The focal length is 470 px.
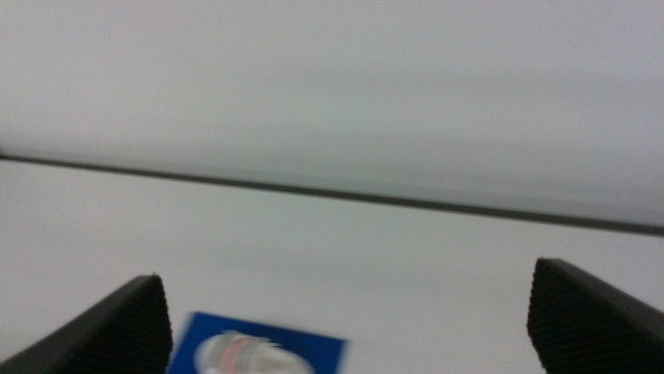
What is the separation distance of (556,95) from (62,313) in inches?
25.94

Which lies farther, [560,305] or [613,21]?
[613,21]

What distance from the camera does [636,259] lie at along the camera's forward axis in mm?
570

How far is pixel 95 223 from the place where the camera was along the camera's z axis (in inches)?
26.76

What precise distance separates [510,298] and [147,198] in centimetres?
51.8

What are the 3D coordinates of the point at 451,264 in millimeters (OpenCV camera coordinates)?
(159, 94, 590)

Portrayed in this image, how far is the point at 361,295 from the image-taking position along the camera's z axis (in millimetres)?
572

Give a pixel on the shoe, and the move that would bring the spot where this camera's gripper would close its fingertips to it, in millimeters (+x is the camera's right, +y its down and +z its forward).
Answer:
(244, 354), offset (-95, 147, 391)

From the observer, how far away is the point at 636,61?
503 millimetres

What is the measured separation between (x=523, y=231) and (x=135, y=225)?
0.53m

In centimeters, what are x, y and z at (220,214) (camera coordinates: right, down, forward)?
(-15.0, 3.6, 67.1)

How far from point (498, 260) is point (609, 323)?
1.737 feet

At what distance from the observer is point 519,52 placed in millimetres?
522

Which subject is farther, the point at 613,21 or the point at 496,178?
the point at 496,178

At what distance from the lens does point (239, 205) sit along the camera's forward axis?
678mm

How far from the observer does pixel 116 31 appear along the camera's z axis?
0.60m

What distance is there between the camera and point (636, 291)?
0.54 metres

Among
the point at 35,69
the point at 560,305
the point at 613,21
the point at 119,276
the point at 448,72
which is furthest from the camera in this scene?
the point at 35,69
